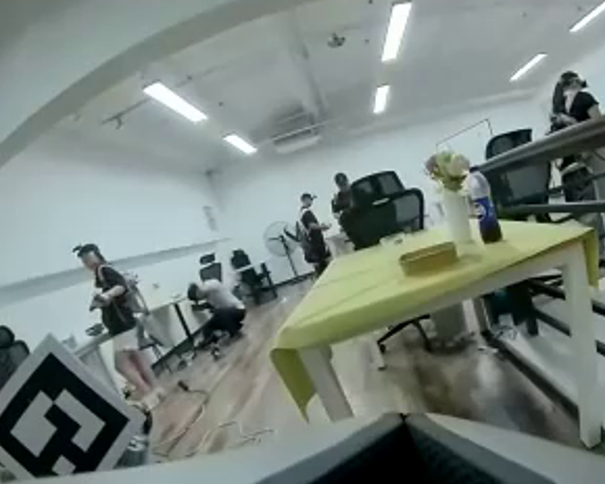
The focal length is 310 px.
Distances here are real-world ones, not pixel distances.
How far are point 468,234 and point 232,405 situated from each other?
2.144m

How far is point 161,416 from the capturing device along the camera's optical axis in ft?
8.531

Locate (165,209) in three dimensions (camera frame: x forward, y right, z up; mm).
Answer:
(5787, -2450, 580)

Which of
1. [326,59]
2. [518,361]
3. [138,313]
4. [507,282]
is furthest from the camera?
[326,59]

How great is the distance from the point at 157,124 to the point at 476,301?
5.200 metres

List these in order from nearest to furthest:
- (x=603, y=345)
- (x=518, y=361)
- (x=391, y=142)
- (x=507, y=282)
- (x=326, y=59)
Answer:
(x=507, y=282) < (x=603, y=345) < (x=518, y=361) < (x=326, y=59) < (x=391, y=142)

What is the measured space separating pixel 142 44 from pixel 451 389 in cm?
244.1

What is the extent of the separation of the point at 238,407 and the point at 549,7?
649.8 centimetres

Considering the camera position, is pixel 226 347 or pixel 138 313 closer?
pixel 138 313

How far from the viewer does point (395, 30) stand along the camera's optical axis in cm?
314.9

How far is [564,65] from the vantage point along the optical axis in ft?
14.172

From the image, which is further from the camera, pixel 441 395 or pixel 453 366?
pixel 453 366

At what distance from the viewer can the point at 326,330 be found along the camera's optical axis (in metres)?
0.705

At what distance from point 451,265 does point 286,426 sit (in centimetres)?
147.5

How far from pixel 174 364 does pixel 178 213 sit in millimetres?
2878

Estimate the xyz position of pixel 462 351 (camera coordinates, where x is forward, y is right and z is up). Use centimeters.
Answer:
(163.9, 92.4, -66.2)

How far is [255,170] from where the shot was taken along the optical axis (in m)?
6.630

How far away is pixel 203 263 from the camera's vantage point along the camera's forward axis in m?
5.526

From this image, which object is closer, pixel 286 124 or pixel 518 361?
pixel 518 361

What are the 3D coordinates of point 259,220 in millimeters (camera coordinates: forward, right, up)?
(6553, -862, 439)

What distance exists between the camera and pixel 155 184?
5670 mm

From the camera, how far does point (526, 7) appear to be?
3.371 m

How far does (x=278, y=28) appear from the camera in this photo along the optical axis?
12.544 feet
